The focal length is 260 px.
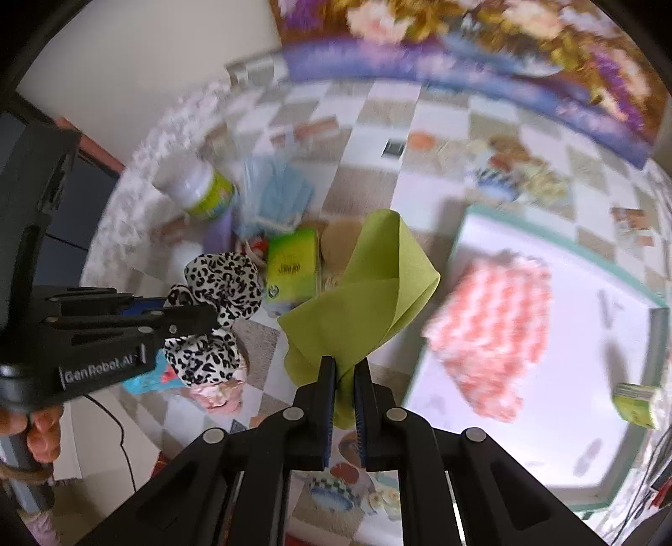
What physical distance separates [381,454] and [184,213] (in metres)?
0.379

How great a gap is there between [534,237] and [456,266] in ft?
0.265

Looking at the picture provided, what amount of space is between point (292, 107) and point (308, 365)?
1.174 ft

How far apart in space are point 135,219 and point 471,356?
0.549 meters

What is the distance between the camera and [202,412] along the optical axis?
24.3cm

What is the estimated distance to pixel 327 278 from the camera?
22.7 cm

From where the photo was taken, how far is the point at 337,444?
0.202 metres

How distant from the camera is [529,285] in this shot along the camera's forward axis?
15.6cm

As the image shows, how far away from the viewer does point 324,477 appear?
0.649 feet

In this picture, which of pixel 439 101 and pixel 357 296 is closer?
pixel 357 296

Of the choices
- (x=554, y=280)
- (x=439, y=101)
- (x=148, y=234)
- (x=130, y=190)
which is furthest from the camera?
(x=130, y=190)

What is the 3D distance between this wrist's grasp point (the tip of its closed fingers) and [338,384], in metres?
0.017

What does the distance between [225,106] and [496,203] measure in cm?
48.1

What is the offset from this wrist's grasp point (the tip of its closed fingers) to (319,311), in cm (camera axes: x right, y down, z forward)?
(-1.2, -2.8, 0.9)

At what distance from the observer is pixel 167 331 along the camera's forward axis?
0.112 metres

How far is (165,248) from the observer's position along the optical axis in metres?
0.307

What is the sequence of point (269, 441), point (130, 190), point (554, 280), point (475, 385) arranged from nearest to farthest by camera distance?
point (269, 441) < point (475, 385) < point (554, 280) < point (130, 190)

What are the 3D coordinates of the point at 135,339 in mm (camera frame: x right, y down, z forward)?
(-84, 18, 80)

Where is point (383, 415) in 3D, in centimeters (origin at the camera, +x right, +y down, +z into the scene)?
(1.4, 3.9, 7.7)

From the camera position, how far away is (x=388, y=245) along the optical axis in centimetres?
13.2

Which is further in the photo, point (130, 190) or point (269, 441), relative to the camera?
point (130, 190)

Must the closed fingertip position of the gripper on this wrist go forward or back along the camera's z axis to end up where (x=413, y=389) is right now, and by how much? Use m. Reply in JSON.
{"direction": "forward", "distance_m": 0.064}

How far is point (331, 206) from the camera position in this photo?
0.248 m

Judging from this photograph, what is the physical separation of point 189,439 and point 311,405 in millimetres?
267

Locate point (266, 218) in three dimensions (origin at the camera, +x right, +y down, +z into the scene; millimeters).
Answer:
(-69, -72, 227)

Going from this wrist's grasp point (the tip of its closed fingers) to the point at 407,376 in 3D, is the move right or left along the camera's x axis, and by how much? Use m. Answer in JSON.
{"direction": "right", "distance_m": 0.054}
